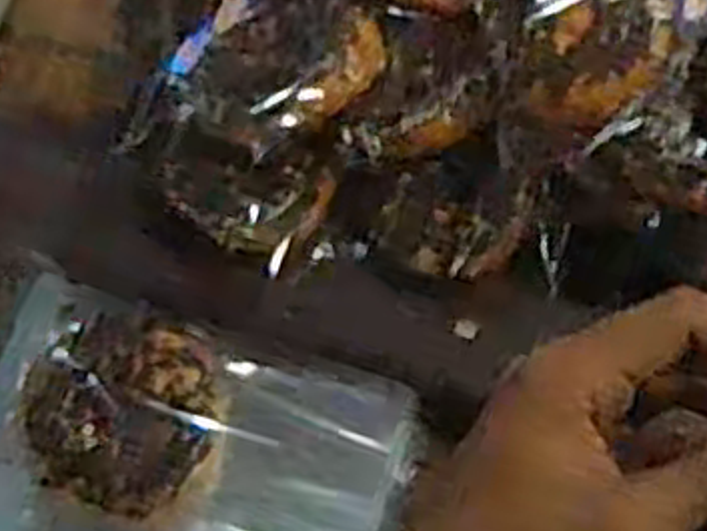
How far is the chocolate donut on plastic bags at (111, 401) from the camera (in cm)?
60.6
